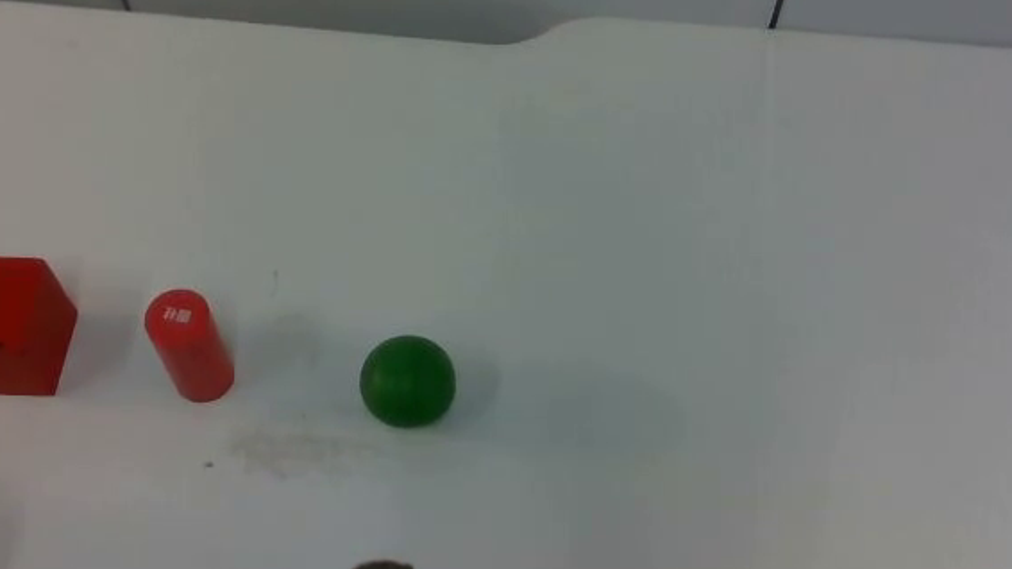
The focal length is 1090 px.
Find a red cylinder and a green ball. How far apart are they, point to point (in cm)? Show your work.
Red cylinder: pixel (179, 317), depth: about 48.2 cm
Green ball: pixel (410, 373), depth: about 49.3 cm
Difference in the image plane: about 10.4 cm
Depth difference = 49.3 - 48.2 = 1.1 cm
Straight-line distance = sqrt(difference in the image plane^2 + depth difference^2) = sqrt(10.4^2 + 1.1^2) = 10.5 cm
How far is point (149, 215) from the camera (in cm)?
58.8
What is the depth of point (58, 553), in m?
0.492
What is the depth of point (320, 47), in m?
0.650
